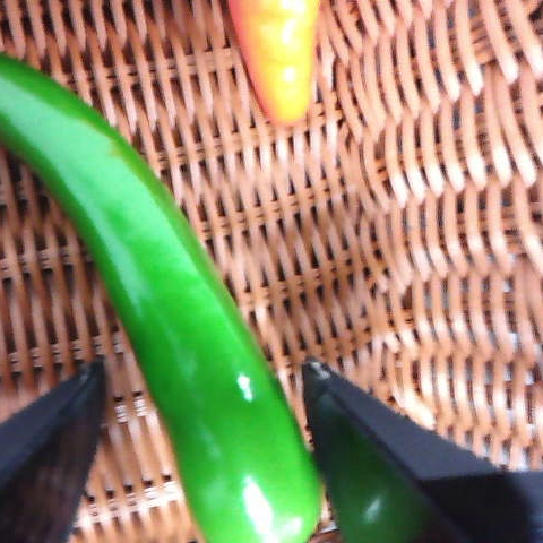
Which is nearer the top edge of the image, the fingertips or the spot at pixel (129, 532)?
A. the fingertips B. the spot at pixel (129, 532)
A

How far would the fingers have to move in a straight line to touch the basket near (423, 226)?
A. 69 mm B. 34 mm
A

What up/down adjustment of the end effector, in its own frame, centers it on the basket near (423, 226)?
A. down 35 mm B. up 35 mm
B

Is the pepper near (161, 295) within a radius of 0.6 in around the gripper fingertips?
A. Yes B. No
B

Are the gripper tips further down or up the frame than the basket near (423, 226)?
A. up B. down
B

